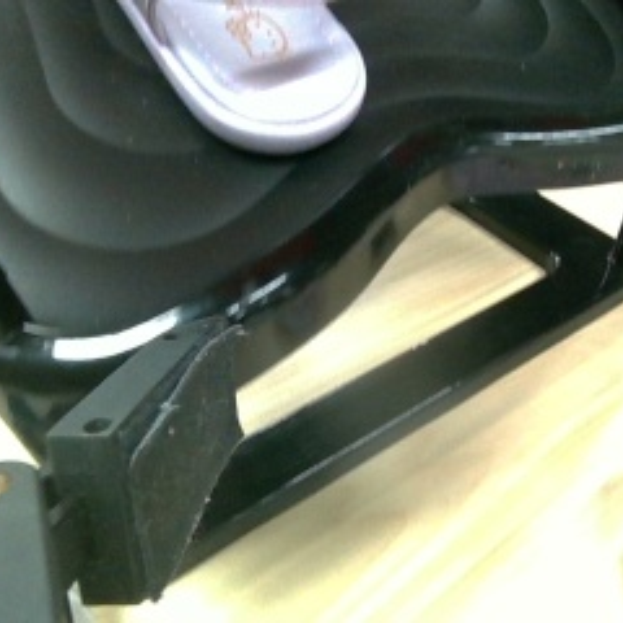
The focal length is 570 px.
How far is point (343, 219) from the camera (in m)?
0.141
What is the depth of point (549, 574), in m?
0.184
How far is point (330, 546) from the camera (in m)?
0.190
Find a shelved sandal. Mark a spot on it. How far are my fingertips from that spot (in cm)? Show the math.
Where the fingertips would meet: pixel (440, 349), depth ≈ 11.4 cm
Shelved sandal: pixel (245, 58), depth ≈ 15.3 cm
Forward = object depth − fingertip depth = 15.3 − 11.4 = 3.9 cm
Right of the fingertips ≈ -5.0 cm
Down from the fingertips ≈ -7.7 cm
Straight-line distance = √(forward² + right² + down²) = √(3.9² + (-5.0)² + (-7.7)²) = 10.0 cm
